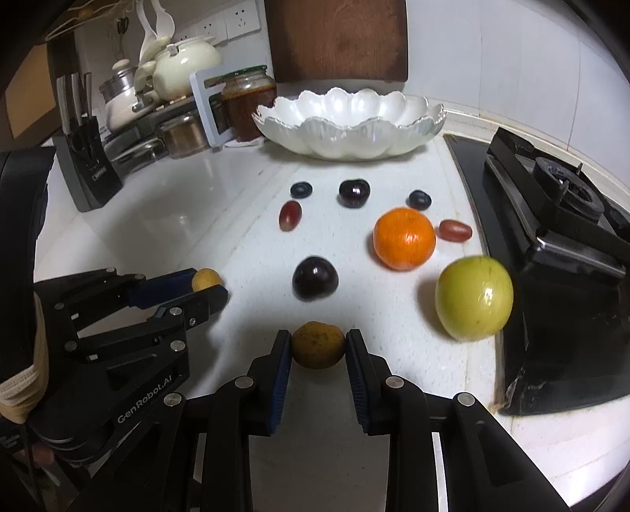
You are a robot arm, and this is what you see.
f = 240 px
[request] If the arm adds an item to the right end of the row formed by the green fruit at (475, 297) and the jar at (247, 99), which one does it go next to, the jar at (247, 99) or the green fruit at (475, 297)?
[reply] The green fruit
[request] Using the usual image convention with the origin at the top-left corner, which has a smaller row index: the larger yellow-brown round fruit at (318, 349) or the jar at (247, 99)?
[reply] The jar
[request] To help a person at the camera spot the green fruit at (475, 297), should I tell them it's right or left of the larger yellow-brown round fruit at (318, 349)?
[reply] Right
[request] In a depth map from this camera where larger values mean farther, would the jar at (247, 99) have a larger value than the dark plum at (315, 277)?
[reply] Yes
